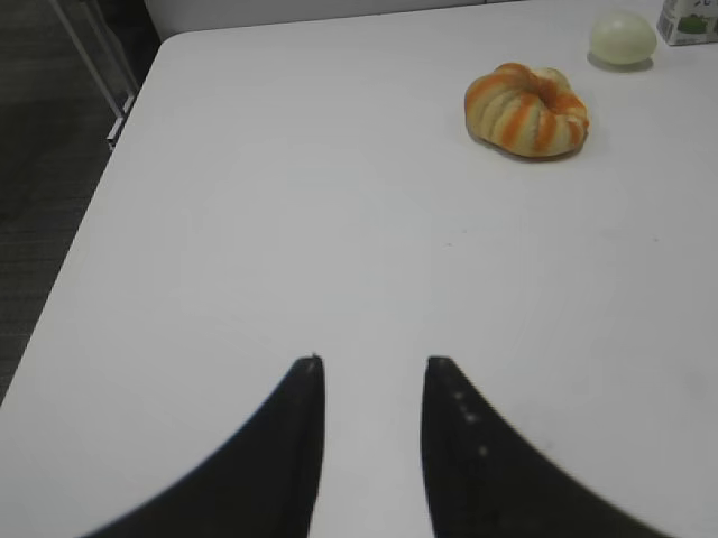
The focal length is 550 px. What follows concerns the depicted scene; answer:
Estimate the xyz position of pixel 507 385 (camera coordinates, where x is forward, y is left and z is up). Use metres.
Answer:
(0.330, -0.088, -0.080)

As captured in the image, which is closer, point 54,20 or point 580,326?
point 580,326

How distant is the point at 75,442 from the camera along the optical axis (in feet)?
1.117

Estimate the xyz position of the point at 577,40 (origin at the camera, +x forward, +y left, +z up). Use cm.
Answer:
(53.7, -21.1, 20.3)

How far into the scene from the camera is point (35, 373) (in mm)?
374

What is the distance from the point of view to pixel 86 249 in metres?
0.437

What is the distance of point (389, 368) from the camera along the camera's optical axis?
34.5cm

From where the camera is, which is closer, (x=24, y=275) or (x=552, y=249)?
(x=552, y=249)

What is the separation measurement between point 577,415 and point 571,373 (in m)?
0.025

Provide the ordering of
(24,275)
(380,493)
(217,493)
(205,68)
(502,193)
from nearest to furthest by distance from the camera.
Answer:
(217,493) → (380,493) → (502,193) → (205,68) → (24,275)

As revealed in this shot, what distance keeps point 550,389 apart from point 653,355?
0.217ft

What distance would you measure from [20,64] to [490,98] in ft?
7.460

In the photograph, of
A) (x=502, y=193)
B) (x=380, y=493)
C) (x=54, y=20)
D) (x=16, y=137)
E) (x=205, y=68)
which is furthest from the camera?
(x=54, y=20)

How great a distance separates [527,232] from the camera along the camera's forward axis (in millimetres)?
397

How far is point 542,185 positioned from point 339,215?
15.8 centimetres

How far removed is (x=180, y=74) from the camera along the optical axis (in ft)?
1.901

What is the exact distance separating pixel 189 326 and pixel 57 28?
238.7 cm

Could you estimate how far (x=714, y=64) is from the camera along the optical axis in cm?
49.3

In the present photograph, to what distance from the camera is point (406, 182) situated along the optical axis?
17.48 inches

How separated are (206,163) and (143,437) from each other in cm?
24.2

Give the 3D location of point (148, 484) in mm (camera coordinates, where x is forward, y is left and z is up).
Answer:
(320, 121, -135)

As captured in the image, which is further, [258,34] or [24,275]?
[24,275]

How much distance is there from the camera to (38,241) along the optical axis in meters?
1.523
